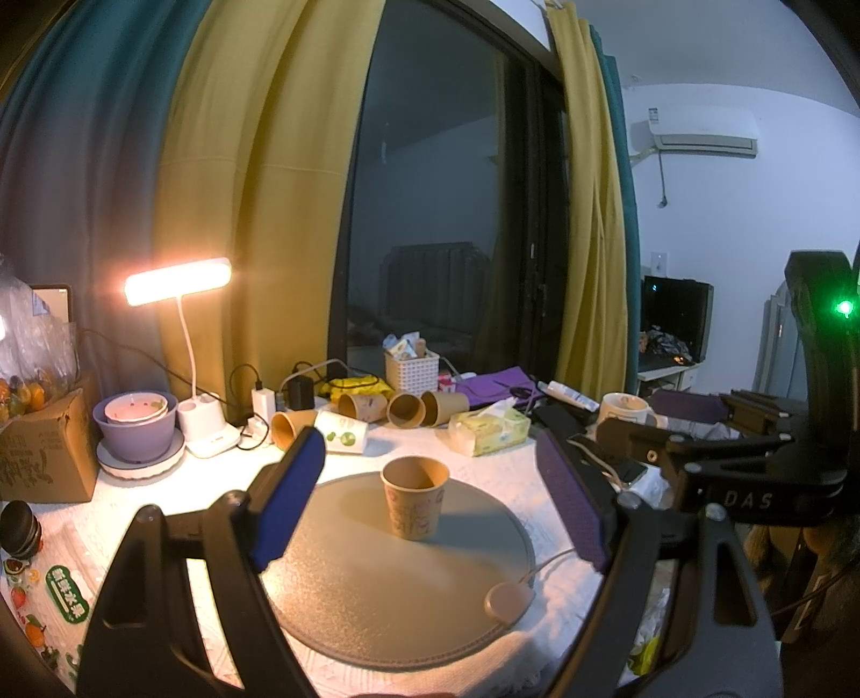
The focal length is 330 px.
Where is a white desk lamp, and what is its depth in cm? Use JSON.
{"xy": [207, 432], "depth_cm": 47.1}
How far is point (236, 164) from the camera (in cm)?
42.5
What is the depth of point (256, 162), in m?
0.467
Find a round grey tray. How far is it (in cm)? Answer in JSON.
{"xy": [368, 597], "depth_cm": 24.2}
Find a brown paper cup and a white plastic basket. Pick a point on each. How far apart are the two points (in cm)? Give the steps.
Brown paper cup: pixel (407, 411), depth ≈ 65.6 cm
White plastic basket: pixel (413, 376), depth ≈ 70.5 cm
Difference across the image ≈ 6.6 cm
Depth difference = 70.5 - 65.6 = 4.9 cm
Straight-line distance = √(difference across the image² + depth difference²) = √(6.6² + 4.9²) = 8.2 cm
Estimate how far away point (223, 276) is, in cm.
37.9
